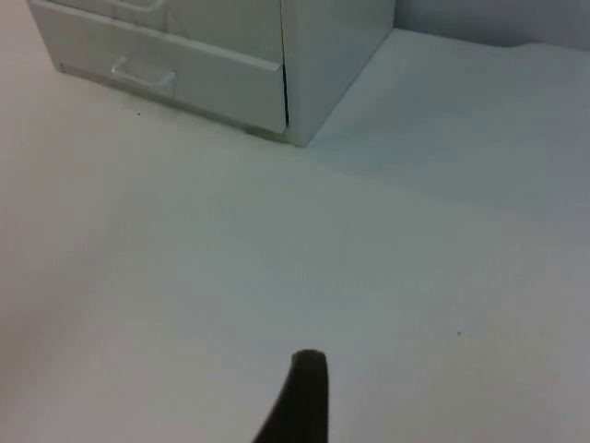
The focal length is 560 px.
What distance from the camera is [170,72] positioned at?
0.590 metres

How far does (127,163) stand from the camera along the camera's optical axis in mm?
585

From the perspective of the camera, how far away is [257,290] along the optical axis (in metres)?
0.474

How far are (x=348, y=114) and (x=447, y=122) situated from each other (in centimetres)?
10.6

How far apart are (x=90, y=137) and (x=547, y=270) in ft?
1.561

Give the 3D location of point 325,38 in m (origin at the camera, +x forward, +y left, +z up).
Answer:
(0.550, -0.031, 0.194)

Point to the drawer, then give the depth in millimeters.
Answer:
(213, 69), 559 millimeters

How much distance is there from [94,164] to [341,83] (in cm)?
28.0

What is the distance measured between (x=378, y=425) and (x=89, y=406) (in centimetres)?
20.9

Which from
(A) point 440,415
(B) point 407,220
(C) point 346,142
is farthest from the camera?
(C) point 346,142

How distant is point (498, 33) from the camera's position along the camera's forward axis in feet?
2.334

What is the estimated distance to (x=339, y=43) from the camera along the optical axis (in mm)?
585

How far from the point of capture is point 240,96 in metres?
0.570

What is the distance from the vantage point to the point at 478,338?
0.436m

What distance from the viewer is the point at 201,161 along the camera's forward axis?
0.584m

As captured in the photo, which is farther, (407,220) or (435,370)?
(407,220)

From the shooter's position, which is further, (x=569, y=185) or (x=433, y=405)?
(x=569, y=185)

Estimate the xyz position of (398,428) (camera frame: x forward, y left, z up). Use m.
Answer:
(0.394, -0.073, -0.133)
